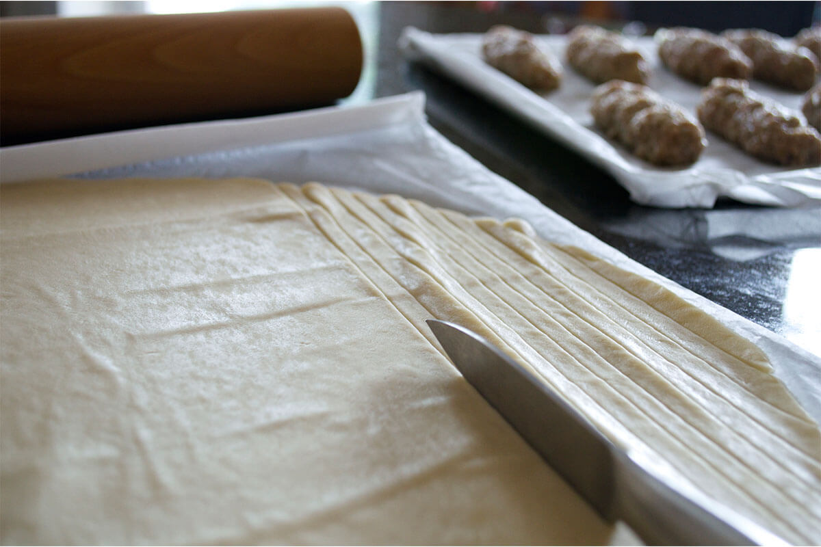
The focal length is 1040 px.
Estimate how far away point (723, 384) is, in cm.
47.6
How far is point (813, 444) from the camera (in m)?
0.448
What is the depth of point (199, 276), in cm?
51.9
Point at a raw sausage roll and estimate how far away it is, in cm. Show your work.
Position in the image: (647, 124)
Edge pixels: (592, 94), (700, 152)
Span in pixels = √((700 − 592)² + (152 − 94)²) = 123 px
True span ≈ 8.0 cm
Distance = focal length × true span / span in pixels = 1040 × 8.0 / 123 = 67.6 cm
